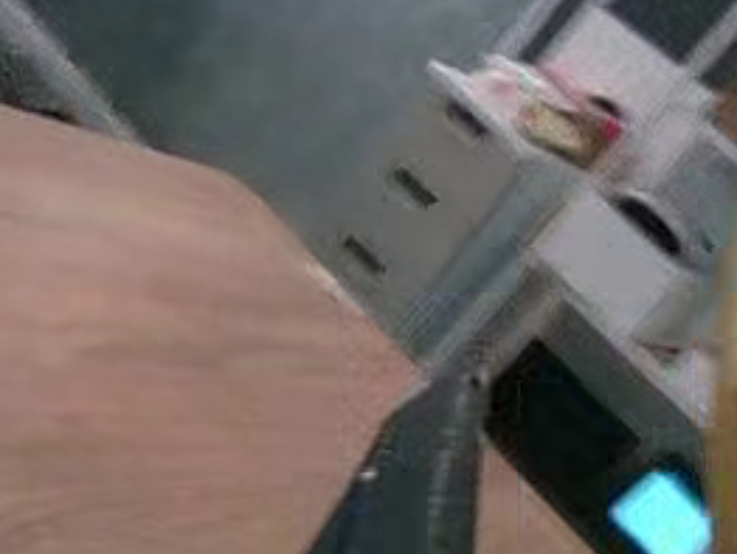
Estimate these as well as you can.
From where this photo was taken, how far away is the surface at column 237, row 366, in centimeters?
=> 60.8
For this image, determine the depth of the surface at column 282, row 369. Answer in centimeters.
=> 63.9
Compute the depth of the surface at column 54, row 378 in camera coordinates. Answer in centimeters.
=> 49.2
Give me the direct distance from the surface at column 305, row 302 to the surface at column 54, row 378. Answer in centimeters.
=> 26.7
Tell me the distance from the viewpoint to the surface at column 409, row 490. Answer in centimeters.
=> 8.9
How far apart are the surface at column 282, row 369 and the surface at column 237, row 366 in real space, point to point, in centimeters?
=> 3.8
